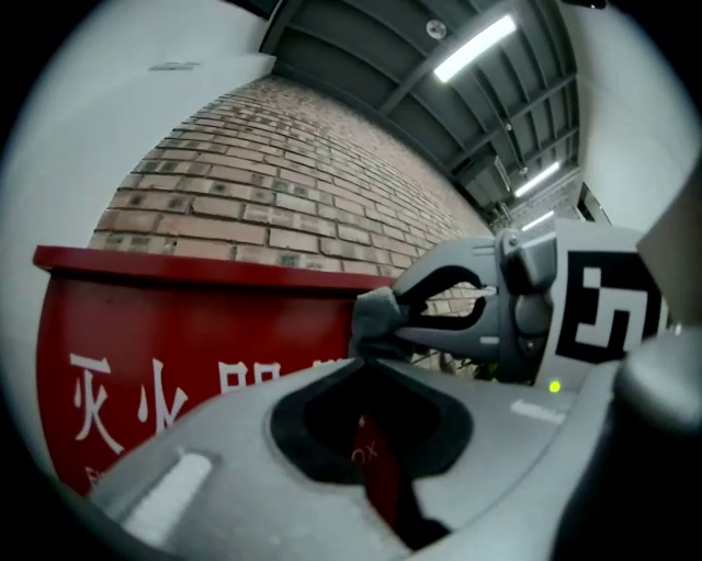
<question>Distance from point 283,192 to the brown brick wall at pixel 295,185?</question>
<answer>0.052 meters.</answer>
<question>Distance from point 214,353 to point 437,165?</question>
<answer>2.895 meters.</answer>
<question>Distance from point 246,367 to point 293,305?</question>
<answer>0.054 meters.</answer>
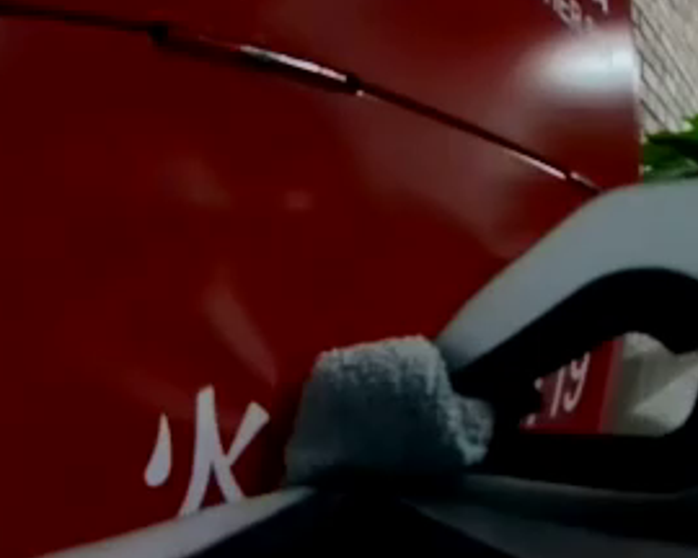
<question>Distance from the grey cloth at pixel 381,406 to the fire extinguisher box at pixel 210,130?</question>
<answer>0.072 meters.</answer>
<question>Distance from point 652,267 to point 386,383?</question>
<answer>0.065 meters.</answer>
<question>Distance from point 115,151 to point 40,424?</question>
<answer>0.061 meters.</answer>
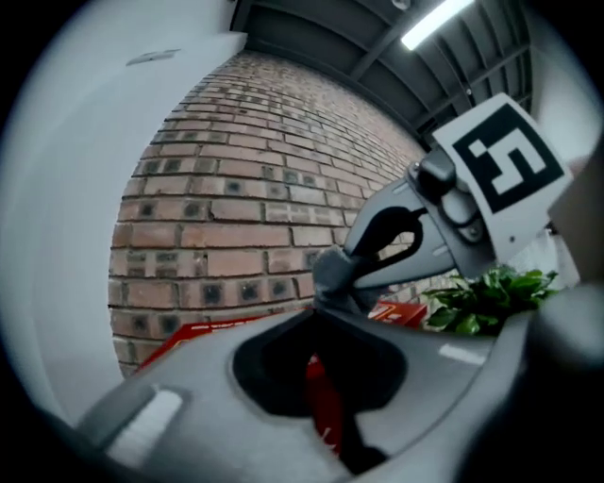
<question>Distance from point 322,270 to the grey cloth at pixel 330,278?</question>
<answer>0.013 meters.</answer>
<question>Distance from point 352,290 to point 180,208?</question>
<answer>0.352 meters.</answer>
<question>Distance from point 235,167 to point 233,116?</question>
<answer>0.247 meters.</answer>
